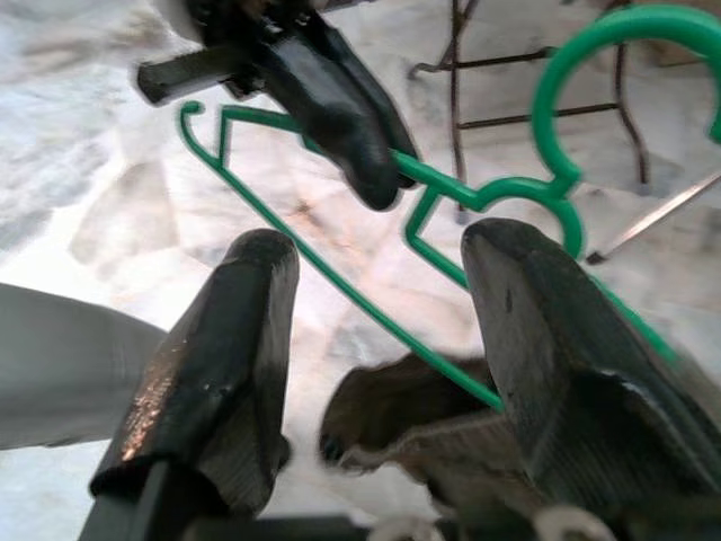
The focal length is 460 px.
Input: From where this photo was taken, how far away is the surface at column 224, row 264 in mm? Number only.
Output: 78
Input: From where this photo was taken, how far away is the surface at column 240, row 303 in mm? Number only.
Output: 66
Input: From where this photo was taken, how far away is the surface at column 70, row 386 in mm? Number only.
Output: 265
